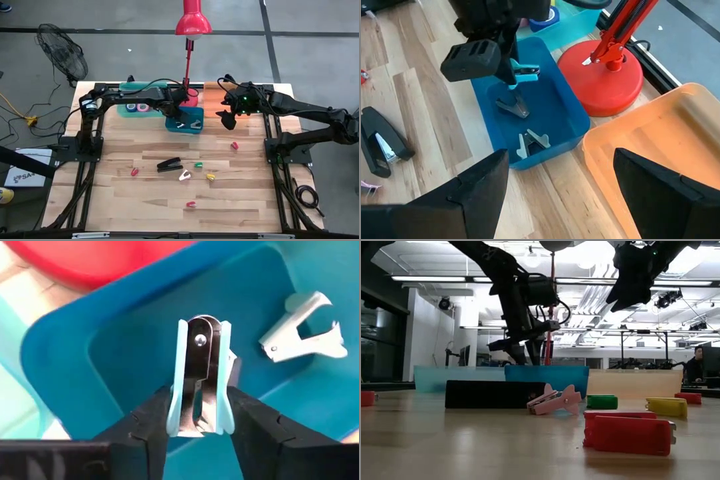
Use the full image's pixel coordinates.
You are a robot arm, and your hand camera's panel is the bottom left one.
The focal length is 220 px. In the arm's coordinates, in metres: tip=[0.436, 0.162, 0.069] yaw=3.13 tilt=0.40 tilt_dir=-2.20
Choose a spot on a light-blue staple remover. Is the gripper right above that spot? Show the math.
Light-blue staple remover: pixel (200, 375)
Going straight down, the gripper lands at: (197, 399)
Error right in the picture: about -0.003 m
Error up in the picture: about 0.013 m
Picture right, in the arm's axes = (cos(yaw), sin(yaw)) = (cos(3.13), sin(3.13)) = (-1.000, 0.012)
Picture up, in the arm's axes = (-sin(yaw), cos(yaw)) = (-0.012, -1.000)
Move = error right * picture right + error up * picture up = -0.003 * (-1.000, 0.012) + 0.013 * (-0.012, -1.000) = (0.003, -0.013) m
Target = tip + move = (0.436, 0.162) + (0.003, -0.013) = (0.439, 0.149) m
Length of the move = sqrt(0.003^2 + (-0.013)^2) = 0.013 m
Lined up (within 0.02 m)? 0.013 < 0.02, so yes
